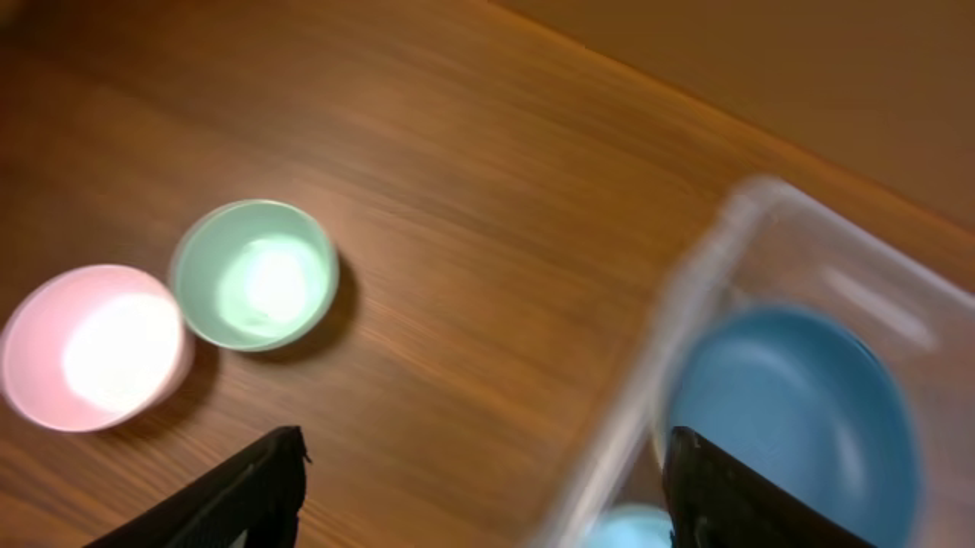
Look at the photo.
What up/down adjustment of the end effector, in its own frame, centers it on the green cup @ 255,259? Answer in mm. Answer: down by 102 millimeters
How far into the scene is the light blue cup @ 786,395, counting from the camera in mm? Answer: about 412 millimeters
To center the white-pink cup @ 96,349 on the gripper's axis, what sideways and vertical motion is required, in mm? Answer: left by 310 millimeters, down by 152 millimeters
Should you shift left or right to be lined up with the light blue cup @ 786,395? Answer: right
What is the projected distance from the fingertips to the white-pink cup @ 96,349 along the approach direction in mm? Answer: about 251 millimeters
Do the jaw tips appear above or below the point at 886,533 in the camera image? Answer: above
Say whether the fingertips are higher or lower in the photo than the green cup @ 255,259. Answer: lower
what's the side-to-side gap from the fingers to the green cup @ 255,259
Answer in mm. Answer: left by 200 millimeters
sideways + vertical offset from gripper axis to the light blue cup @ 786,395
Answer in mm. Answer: right by 251 millimeters, down by 199 millimeters
